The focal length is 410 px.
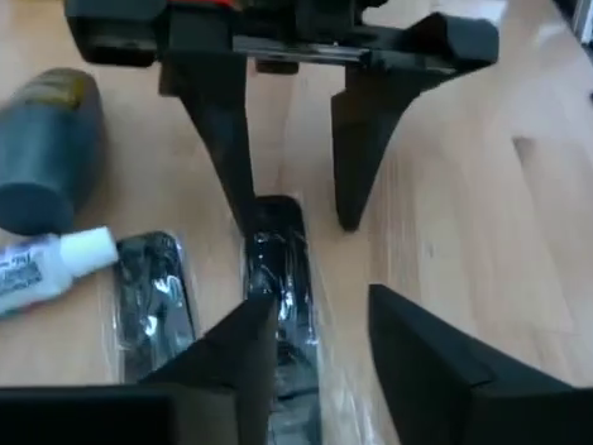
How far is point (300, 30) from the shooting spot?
160mm

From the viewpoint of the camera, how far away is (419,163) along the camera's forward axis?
23.2cm

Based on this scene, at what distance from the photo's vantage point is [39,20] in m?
0.273

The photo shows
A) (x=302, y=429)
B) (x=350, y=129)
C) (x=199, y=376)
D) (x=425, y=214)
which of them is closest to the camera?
(x=199, y=376)

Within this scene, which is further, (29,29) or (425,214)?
(29,29)

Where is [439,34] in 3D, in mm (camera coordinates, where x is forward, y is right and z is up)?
(174, 60, 79)

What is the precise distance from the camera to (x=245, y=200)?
0.171 meters

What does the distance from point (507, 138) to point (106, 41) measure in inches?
8.97

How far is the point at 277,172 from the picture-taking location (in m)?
0.215

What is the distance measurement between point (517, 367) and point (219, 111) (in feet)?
0.416

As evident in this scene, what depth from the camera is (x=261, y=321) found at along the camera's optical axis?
0.270ft

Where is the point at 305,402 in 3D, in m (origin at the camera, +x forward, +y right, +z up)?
(0.148, 0.003, -0.065)

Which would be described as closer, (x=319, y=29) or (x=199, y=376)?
(x=199, y=376)

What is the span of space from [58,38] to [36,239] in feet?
0.581

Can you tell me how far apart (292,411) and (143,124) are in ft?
0.550

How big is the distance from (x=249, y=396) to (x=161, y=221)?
5.30 inches

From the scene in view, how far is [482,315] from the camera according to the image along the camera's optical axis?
17.9 centimetres

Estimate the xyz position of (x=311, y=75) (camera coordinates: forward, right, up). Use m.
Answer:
(0.271, 0.010, 0.097)

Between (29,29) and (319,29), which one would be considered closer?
(319,29)

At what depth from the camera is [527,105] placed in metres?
0.280

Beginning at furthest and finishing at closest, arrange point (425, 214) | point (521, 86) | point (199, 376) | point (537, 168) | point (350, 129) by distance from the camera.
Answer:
point (521, 86), point (537, 168), point (425, 214), point (350, 129), point (199, 376)

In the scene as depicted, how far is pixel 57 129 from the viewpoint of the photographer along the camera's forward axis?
166 millimetres

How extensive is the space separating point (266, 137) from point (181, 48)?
9.8 centimetres
